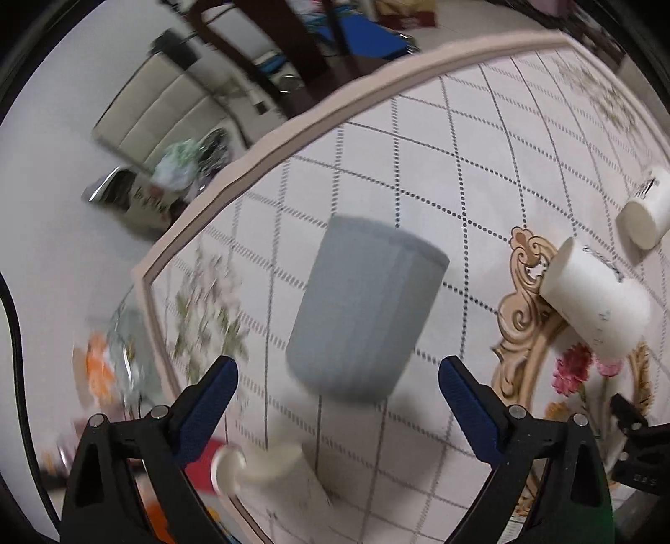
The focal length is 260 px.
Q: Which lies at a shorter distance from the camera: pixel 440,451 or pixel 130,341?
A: Pixel 440,451.
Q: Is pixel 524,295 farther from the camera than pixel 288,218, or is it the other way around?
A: Pixel 288,218.
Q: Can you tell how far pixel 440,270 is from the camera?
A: About 143 millimeters.
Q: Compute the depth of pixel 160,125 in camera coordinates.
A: About 638 millimeters.
